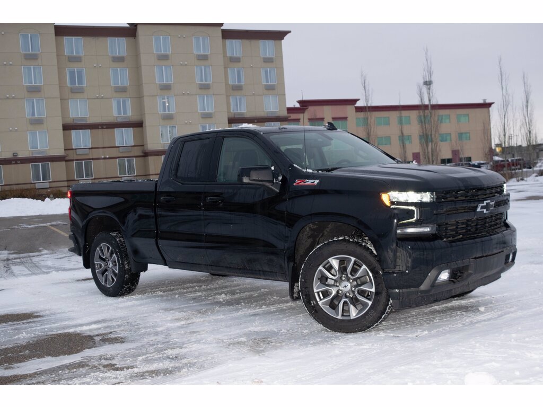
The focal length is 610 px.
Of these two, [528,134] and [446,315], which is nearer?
[446,315]

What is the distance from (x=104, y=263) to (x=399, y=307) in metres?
4.31

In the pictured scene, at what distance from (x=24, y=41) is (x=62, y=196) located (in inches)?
488

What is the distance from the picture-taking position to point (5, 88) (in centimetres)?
4344

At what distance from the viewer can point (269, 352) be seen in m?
5.06

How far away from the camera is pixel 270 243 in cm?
606

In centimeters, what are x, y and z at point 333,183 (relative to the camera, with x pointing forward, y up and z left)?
(557, 18, -56)

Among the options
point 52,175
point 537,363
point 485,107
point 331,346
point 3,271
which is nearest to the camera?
point 537,363

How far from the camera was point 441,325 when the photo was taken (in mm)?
5586

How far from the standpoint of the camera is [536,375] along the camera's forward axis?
13.2ft

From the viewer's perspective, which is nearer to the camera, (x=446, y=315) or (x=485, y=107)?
(x=446, y=315)

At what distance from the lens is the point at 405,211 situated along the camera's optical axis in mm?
5156

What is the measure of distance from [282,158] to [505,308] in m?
2.63

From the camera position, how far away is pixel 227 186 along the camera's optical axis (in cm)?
646

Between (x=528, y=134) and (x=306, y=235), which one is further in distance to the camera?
(x=528, y=134)

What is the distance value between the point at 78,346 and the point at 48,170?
41.8m

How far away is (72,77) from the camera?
4566cm

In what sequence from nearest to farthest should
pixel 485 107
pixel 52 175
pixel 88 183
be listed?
pixel 88 183, pixel 52 175, pixel 485 107

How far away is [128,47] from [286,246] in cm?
4391

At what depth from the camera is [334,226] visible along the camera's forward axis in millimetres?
5789

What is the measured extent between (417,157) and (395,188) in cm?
5835

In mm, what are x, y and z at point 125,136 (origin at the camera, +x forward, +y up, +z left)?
(47625, 5178, 11325)

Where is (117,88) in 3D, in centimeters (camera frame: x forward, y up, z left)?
(4678, 877, 1173)
